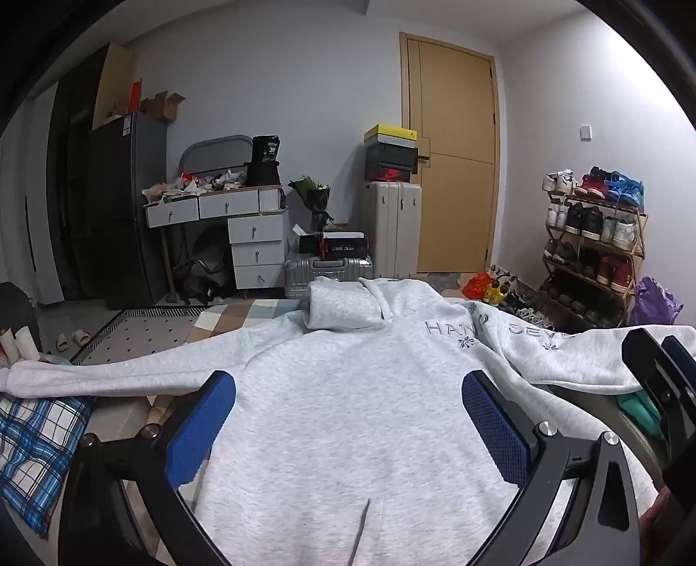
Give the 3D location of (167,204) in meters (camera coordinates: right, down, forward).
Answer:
(-1.110, -0.578, 1.314)

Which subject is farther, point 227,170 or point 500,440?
point 227,170

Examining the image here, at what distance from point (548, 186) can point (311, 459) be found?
5.919 ft

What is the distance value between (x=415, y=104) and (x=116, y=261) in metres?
2.501

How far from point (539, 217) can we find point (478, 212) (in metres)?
0.579

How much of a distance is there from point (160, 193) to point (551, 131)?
2.731m

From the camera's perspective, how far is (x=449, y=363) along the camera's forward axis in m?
0.401

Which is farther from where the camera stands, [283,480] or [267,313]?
[267,313]

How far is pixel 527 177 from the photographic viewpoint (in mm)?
1663

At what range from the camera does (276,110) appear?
156.3 cm

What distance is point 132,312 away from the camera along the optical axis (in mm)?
1444

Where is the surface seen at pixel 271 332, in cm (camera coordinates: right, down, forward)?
(-14.5, 6.3, 49.4)

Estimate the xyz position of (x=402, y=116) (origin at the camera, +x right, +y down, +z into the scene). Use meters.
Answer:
(0.413, -1.390, 1.691)

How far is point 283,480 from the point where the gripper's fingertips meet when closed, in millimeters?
200

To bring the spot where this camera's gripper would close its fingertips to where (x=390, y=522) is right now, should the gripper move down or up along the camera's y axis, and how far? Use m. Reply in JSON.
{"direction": "down", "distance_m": 0.176}

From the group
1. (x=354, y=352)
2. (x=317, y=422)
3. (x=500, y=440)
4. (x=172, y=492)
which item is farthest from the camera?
(x=354, y=352)

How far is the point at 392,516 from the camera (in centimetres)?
19.6

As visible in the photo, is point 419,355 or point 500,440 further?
point 419,355

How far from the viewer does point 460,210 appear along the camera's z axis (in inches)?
80.96

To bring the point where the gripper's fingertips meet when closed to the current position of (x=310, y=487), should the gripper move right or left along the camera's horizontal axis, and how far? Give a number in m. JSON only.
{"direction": "left", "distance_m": 0.039}

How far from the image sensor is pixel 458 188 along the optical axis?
1.975 metres

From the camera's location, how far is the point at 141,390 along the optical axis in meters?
0.235

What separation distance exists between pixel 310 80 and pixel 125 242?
1.744m

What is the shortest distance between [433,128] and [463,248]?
3.470ft

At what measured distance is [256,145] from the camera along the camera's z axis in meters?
1.336

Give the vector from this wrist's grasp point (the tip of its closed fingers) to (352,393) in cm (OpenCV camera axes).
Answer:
(0.5, 9.4, 22.4)

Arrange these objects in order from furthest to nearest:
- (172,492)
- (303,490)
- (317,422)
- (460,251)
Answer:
(460,251)
(317,422)
(303,490)
(172,492)
